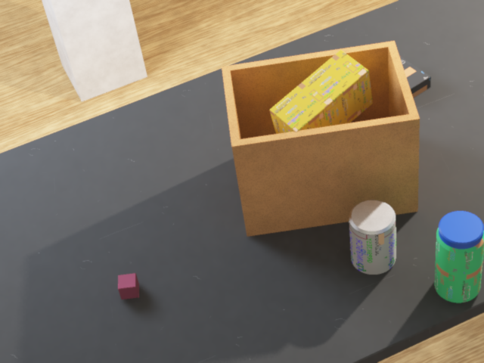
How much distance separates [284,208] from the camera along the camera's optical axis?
5.607 feet

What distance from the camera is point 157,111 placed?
200.5cm

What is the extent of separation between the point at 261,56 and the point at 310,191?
49.3cm

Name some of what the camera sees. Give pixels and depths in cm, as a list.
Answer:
- jar [459, 256]: 151.6 cm
- box [325, 97]: 162.3 cm

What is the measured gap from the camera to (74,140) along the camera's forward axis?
197.4 cm

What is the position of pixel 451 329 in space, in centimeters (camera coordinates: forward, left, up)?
(263.3, -54.7, -38.7)

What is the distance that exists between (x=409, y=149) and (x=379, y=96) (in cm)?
19.2

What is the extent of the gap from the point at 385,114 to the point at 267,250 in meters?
0.341

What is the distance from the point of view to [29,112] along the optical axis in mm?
3428

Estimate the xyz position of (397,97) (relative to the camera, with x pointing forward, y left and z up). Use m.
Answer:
(1.699, -0.262, 0.142)

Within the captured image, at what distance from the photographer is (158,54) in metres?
3.564

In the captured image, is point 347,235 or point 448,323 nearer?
point 448,323

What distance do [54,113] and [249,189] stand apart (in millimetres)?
1874

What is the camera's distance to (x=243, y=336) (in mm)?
1607

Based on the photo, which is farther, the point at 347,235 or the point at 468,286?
the point at 347,235

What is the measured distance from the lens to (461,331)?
2.624 metres

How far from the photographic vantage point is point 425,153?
1.840 metres

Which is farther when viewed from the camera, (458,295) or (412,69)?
(412,69)
